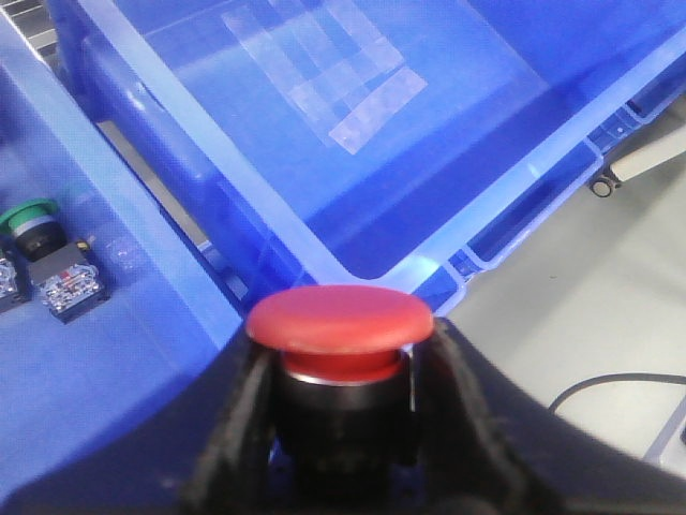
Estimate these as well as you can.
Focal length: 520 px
The actual distance between the green-capped switch at pixel [29, 221] and the red mushroom-head push button at pixel [342, 319] is close to 332 millimetres.
The camera is separated from the red mushroom-head push button at pixel [342, 319] by 85 millimetres.
The distance of the point at [503, 422] from the point at [472, 63] is about 563 millimetres.
The 3D distance between the point at [211, 296] and the point at [175, 438] comes to 173 millimetres.
The distance of the point at [666, 221] from the point at [482, 357] is about 1820 millimetres.
